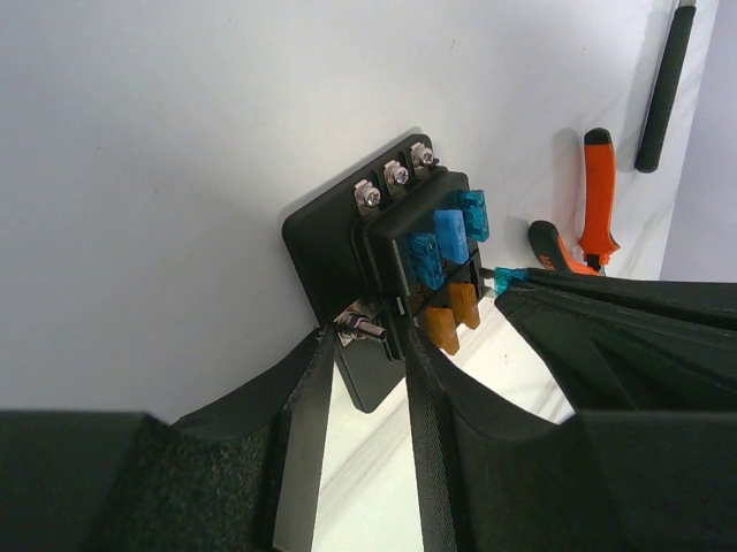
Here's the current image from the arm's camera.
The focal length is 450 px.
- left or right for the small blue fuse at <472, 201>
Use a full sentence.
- To line up with the small blue fuse at <472, 201>, the gripper must shift right.
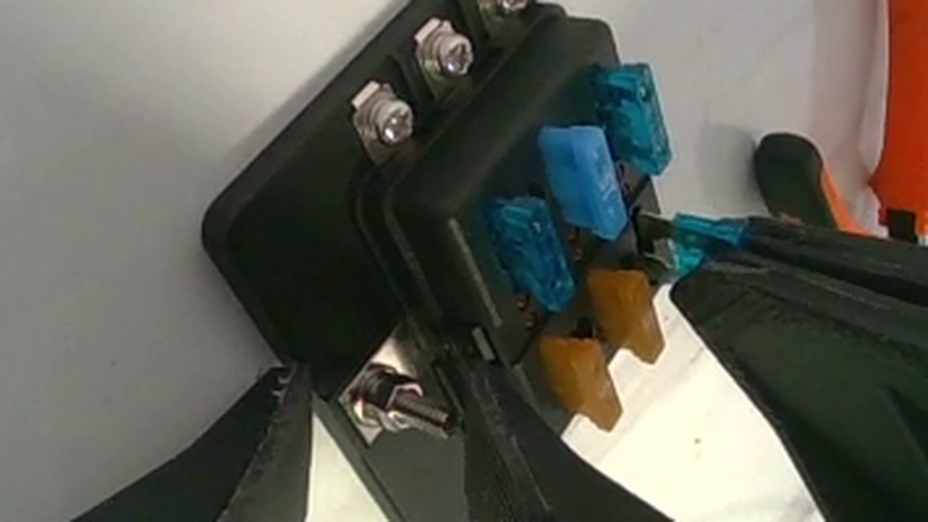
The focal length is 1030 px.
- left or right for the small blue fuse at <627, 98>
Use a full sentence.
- To line up with the small blue fuse at <627, 98>, the gripper must shift right.
